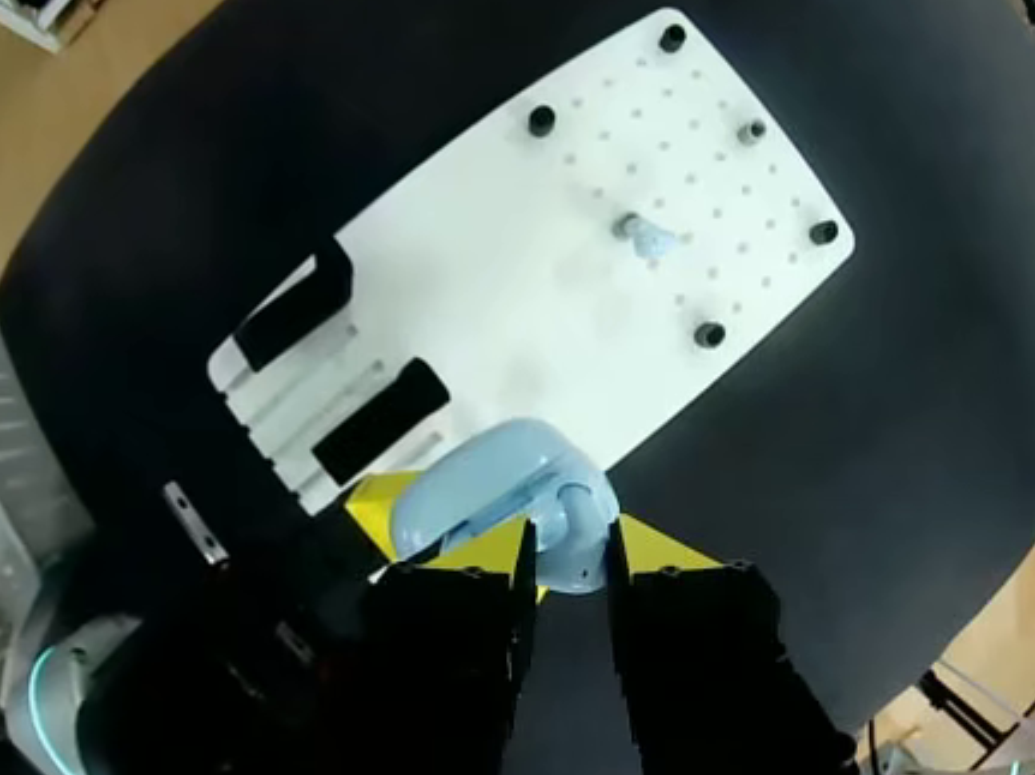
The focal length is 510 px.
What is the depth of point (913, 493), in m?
0.259
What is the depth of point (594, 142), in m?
0.218
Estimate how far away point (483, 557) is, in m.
0.085
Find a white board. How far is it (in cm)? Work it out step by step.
Pixel: (495, 272)
Opposite edges: (422, 164), (639, 442)
Apparent size = sqrt((639 - 422)**2 + (442 - 164)**2) = 353 px
Actual size ~ 15.9 cm
Depth = focal length * actual size / apparent size = 510 * 15.9 / 353 = 23.0 cm
